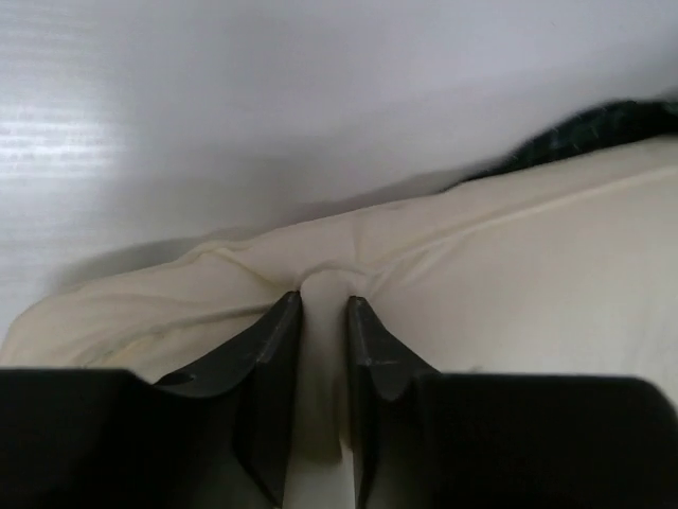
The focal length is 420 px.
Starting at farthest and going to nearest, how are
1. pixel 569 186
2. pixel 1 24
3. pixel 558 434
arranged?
1. pixel 569 186
2. pixel 1 24
3. pixel 558 434

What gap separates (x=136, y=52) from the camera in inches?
5.49

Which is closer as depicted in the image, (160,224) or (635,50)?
(160,224)

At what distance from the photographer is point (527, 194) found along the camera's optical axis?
19.4cm

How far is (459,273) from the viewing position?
18.2 centimetres

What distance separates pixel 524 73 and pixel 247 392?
0.198m

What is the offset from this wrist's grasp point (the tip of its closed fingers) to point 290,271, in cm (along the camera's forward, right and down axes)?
(0.5, -1.3, -1.1)

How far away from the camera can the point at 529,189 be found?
0.195 meters

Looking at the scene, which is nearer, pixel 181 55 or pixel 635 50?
pixel 181 55

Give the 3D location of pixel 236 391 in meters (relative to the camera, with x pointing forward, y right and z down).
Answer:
(0.066, -0.017, 0.022)

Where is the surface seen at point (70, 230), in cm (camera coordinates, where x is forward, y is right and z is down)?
(14.9, -9.8, -0.9)

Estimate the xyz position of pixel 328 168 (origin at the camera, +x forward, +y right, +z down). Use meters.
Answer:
(0.177, -0.005, -0.037)

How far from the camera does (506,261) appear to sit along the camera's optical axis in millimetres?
192

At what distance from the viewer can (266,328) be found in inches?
4.22

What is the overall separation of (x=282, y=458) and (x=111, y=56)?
13.8cm

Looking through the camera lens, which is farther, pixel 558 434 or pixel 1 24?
pixel 1 24

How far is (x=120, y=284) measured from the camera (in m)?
0.141

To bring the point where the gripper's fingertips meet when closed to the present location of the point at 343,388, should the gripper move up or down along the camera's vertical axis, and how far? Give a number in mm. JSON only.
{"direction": "down", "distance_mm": 30}

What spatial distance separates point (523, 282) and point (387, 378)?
0.144m

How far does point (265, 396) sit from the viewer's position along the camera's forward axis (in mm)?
88

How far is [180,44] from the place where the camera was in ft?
0.471

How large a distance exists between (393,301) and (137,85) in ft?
0.401

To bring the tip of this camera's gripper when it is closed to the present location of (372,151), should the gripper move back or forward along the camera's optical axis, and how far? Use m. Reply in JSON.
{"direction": "forward", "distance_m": 0.032}

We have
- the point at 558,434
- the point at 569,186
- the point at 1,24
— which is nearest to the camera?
the point at 558,434

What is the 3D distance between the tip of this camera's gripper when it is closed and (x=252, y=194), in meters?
0.054

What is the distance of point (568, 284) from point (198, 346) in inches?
6.85
